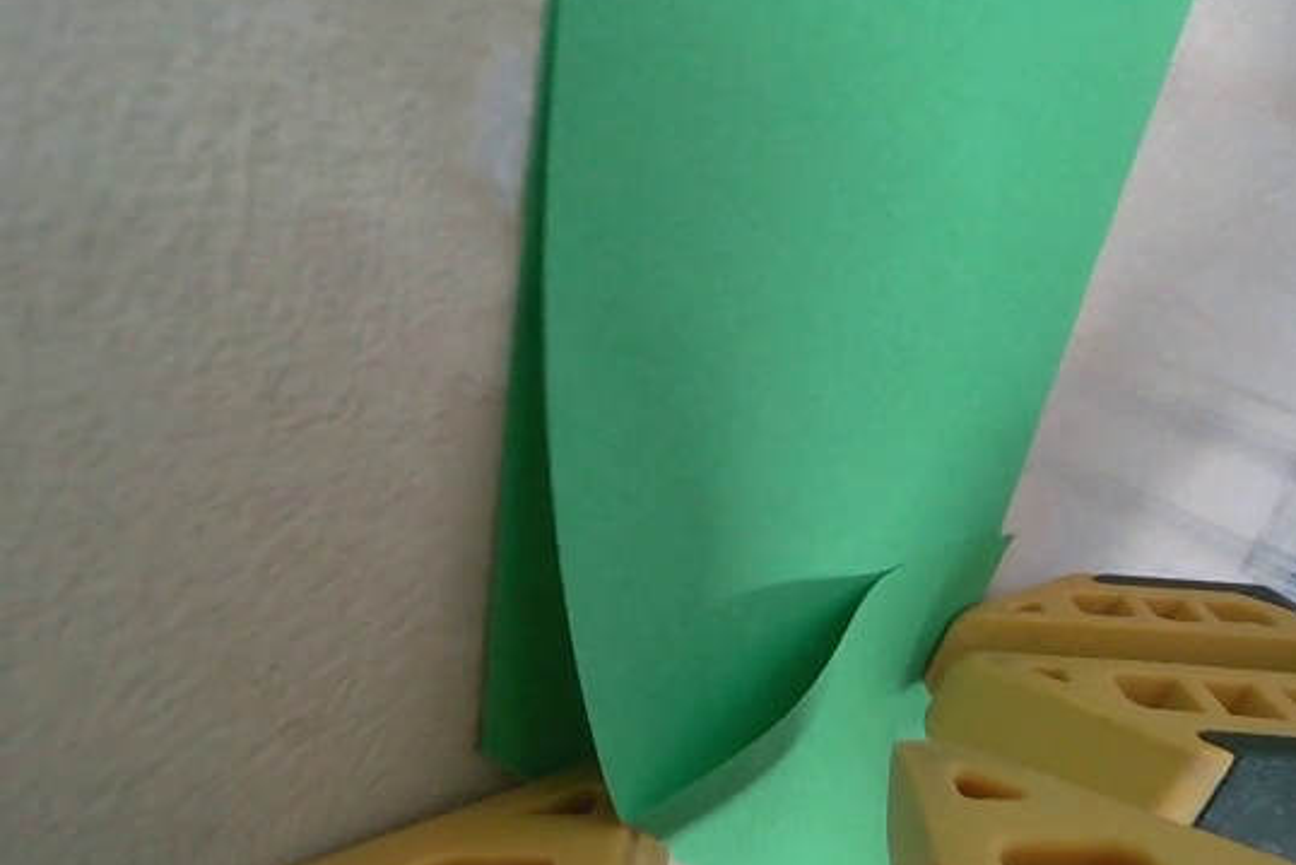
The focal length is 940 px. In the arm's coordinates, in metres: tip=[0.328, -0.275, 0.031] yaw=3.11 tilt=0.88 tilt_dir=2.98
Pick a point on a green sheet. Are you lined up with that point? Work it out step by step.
Green sheet: pixel (844, 116)
Spot straight below the gripper: (681, 723)
Offset right in the picture: about 0.023 m
Offset up in the picture: about 0.059 m
Picture right, in the arm's axes = (cos(yaw), sin(yaw)) = (cos(3.11), sin(3.11)) = (-1.000, 0.032)
Picture up, in the arm's axes = (-sin(yaw), cos(yaw)) = (-0.032, -1.000)
Move = offset right * picture right + offset up * picture up = 0.023 * (-1.000, 0.032) + 0.059 * (-0.032, -1.000) = (-0.025, -0.058) m
Goal = tip + move = (0.328, -0.275) + (-0.025, -0.058) = (0.303, -0.333) m
Distance to move = sqrt((-0.025)^2 + (-0.058)^2) = 0.063 m
Lined up (within 0.02 m)? 0.063 >= 0.02, so no
